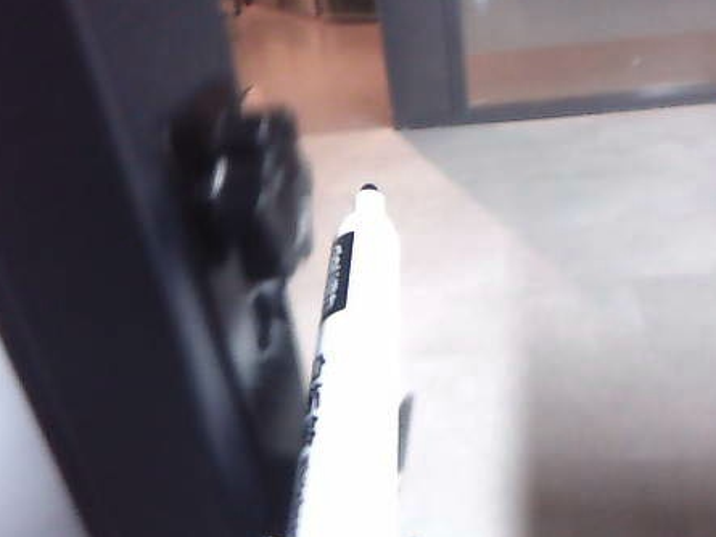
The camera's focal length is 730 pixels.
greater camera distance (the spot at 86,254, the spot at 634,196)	the spot at 634,196
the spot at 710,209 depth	1.87 m
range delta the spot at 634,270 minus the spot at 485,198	-0.45 m
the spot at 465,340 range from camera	1.54 m
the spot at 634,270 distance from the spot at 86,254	1.73 m
